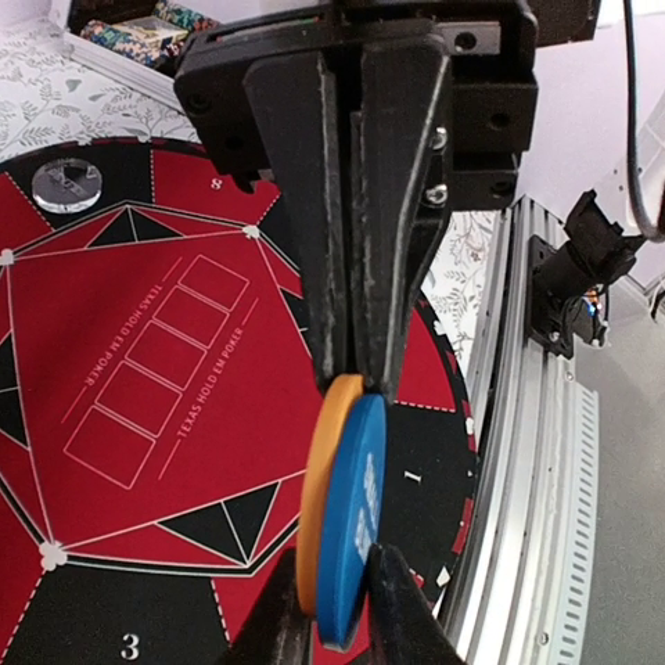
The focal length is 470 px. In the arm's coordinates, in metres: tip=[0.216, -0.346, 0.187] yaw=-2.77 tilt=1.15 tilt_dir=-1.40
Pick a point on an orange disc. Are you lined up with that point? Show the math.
Orange disc: pixel (345, 391)
Spot straight below the gripper: (340, 565)
Gap right in the image ~ -0.013 m
Gap up in the image ~ 0.024 m
Image right, in the arm's axes = (cos(yaw), sin(yaw)) = (cos(-2.77), sin(-2.77)) = (-0.932, -0.363)
Image up, in the arm's axes = (-sin(yaw), cos(yaw)) = (0.363, -0.932)
Move = gap right * image right + gap up * image up = -0.013 * (-0.932, -0.363) + 0.024 * (0.363, -0.932) = (0.021, -0.018) m
Target = tip + move = (0.216, -0.346) + (0.021, -0.018) = (0.237, -0.364) m
Distance to move = sqrt(0.021**2 + (-0.018)**2) = 0.028 m
Lined up (within 0.02 m)? 0.028 >= 0.02, so no
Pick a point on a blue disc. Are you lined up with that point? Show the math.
Blue disc: pixel (351, 522)
Spot straight below the gripper: (340, 565)
Gap right in the image ~ -0.012 m, ignoring height (the point only appears right of the landing spot because of the viewpoint)
Gap up in the image ~ 0.002 m
Image right, in the arm's axes = (cos(yaw), sin(yaw)) = (cos(-2.77), sin(-2.77)) = (-0.932, -0.363)
Image up, in the arm's axes = (-sin(yaw), cos(yaw)) = (0.363, -0.932)
Move = gap right * image right + gap up * image up = -0.012 * (-0.932, -0.363) + 0.002 * (0.363, -0.932) = (0.012, 0.002) m
Target = tip + move = (0.216, -0.346) + (0.012, 0.002) = (0.228, -0.344) m
Distance to move = sqrt(0.012**2 + 0.002**2) = 0.012 m
Lined up (within 0.02 m)? 0.012 < 0.02, so yes
